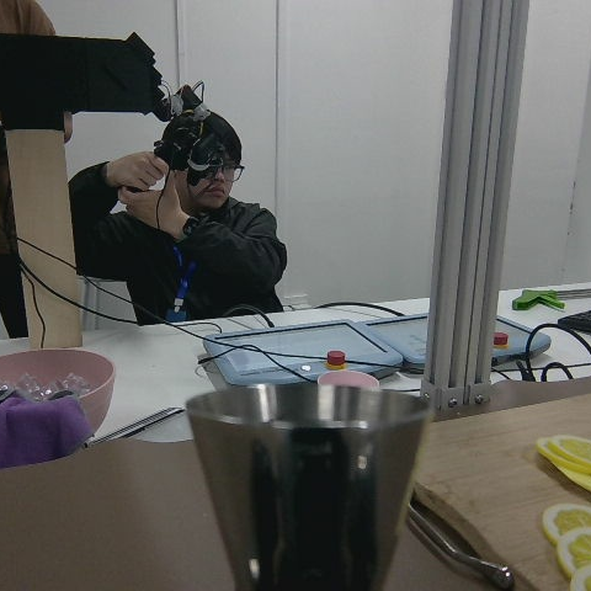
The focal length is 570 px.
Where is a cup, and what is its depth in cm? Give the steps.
Location: (308, 488)
Opposite edges: (207, 486), (410, 486)
Apparent span = 410 − 207 = 203 px
Physical span ≈ 5.0 cm
Depth = focal length × physical span ÷ apparent span = 570 × 5.0 ÷ 203 = 14.0 cm
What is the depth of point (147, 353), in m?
1.042
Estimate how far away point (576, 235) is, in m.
2.284
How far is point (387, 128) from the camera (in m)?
2.669
